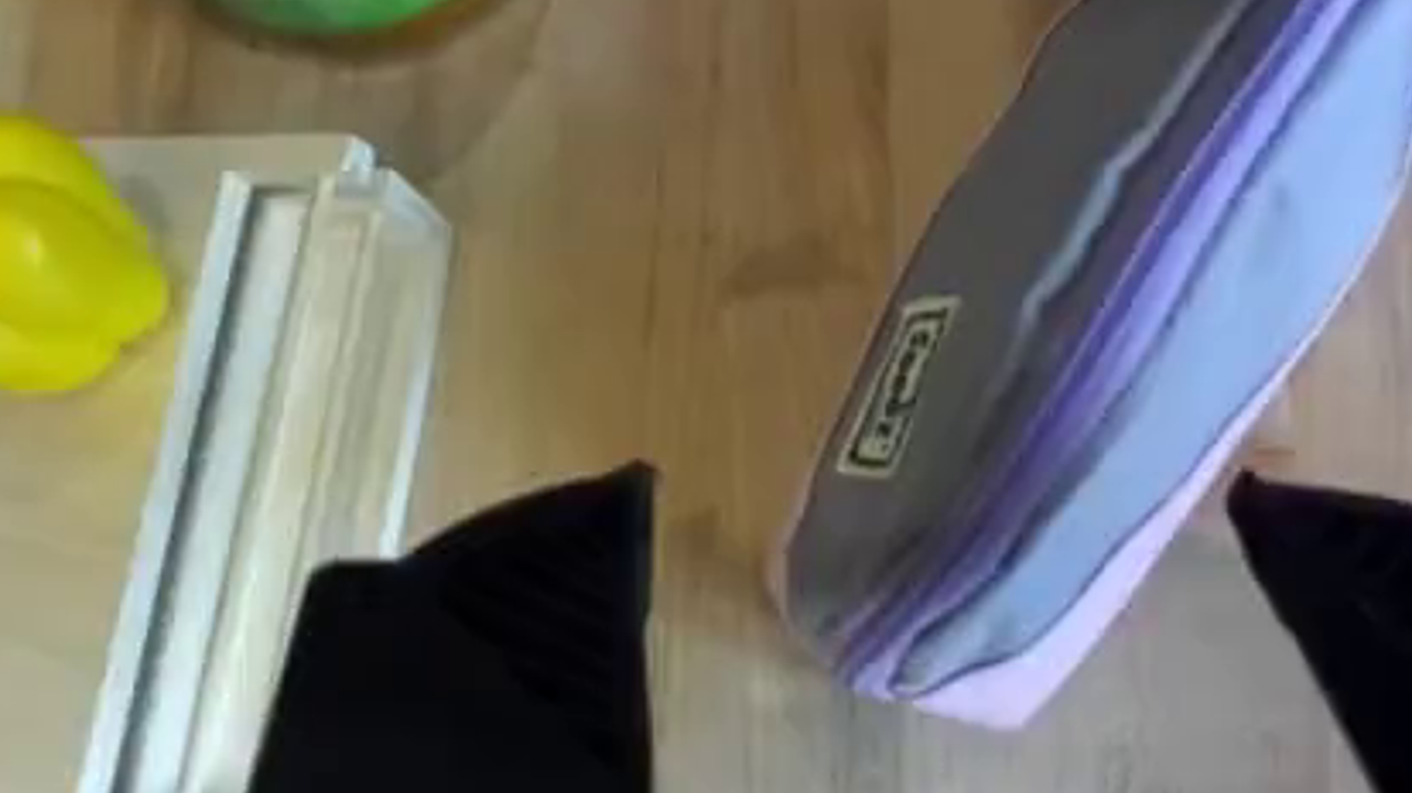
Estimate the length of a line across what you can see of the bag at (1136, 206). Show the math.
True size ≈ 8.2 cm
Opposite edges: (1001, 119), (1326, 327)
Size in the image = √((1326 − 1001)² + (327 − 119)²) = 386 px
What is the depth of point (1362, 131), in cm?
23.2
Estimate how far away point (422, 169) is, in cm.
36.4
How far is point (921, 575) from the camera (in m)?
0.227
